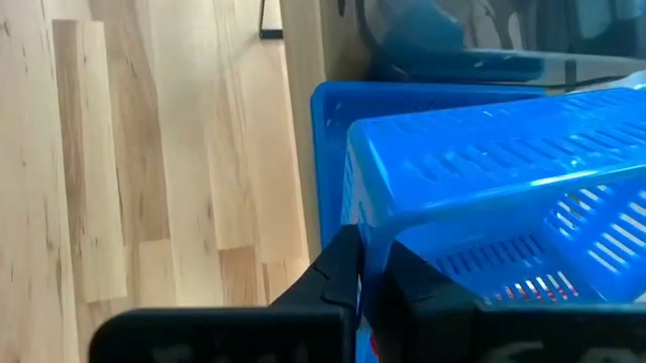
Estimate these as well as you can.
1. Less than 0.25m between the lens and point 43,69? Write 1 for yes and 0 for no.
0
2. What's the depth of point 89,245 in this frame, in m? Number only.
0.315
3. How far into the scene is point 67,87, counting from the camera, in m? Number only.
0.323
4. Estimate how far from the lens point 20,234 is. [m] Number only.
0.300
5. Can you tell me whether point 260,86 or point 119,163 is closer to the camera?
point 119,163
6. What's the depth to point 44,70, in m? Number only.
0.320
7. If you stretched a string from point 119,163 straight to point 67,87, how long would it be, in m? Number only.
0.091
8. Length of the straight line joining point 20,234 and point 260,86, in m? Number only.
0.274
